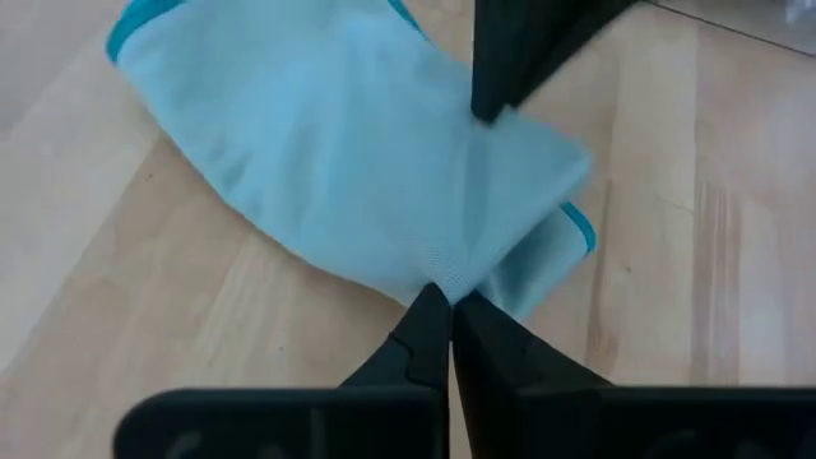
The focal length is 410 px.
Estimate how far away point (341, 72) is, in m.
0.16
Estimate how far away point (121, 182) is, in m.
0.15
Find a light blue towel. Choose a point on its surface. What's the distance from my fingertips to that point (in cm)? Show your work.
Where the fingertips would meet: at (449, 305), depth ≈ 11.0 cm
Light blue towel: at (307, 100), depth ≈ 16.1 cm
Ahead = object depth - fingertip depth = 16.1 - 11.0 = 5.1 cm
Right of the fingertips ≈ -5.0 cm
Down from the fingertips ≈ -7.1 cm
Total distance = √(ahead² + right² + down²) = √(5.1² + (-5.0)² + (-7.1)²) = 10.1 cm
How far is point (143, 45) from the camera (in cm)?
15.1
